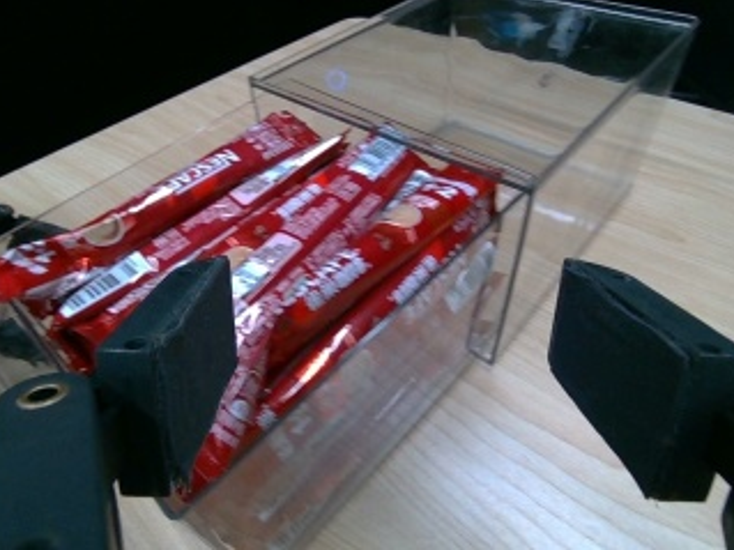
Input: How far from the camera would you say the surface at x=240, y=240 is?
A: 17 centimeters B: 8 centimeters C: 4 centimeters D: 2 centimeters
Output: A
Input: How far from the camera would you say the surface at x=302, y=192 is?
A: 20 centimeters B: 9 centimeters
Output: A
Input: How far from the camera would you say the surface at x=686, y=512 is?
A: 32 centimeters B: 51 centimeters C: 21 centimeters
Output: C
